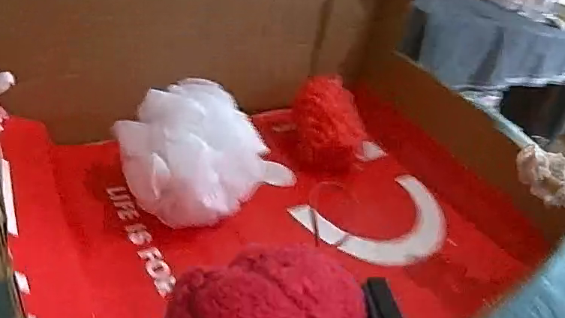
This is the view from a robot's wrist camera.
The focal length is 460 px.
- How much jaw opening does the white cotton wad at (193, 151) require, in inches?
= 3.5
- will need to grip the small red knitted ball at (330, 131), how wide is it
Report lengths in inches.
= 2.1
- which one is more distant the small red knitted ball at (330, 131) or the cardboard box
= small red knitted ball
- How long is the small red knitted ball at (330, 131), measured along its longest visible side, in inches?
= 3.2
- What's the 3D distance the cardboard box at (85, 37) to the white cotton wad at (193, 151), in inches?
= 4.7
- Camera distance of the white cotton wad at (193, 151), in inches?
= 10.4
